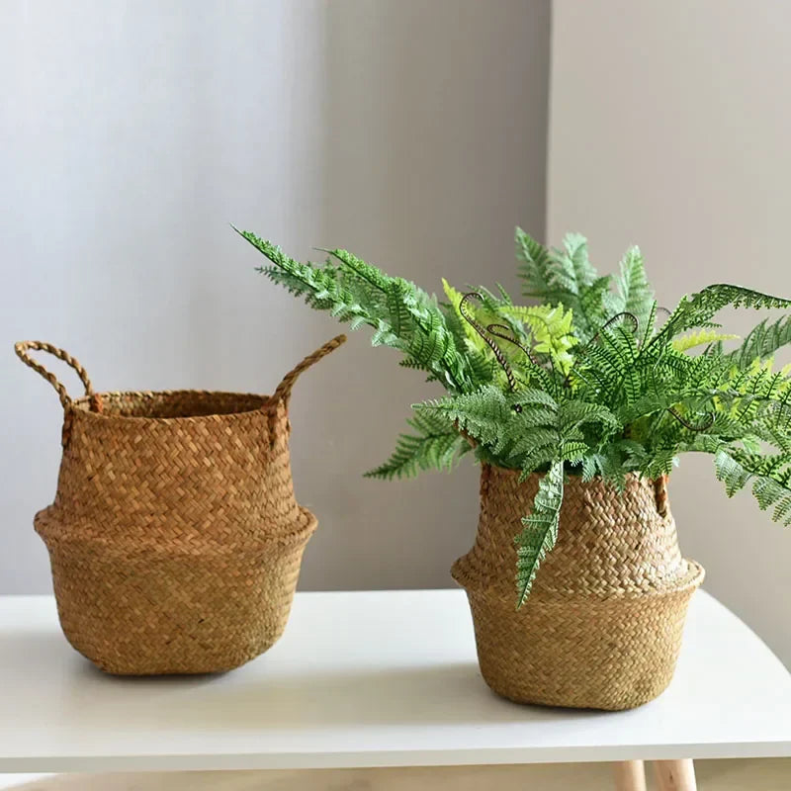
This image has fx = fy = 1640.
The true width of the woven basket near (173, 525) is 22 centimeters.
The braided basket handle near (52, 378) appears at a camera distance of 136 centimeters.
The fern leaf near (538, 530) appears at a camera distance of 118 centimeters.
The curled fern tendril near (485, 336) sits 128 centimeters from the camera.
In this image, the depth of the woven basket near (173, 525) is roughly 130 centimeters.
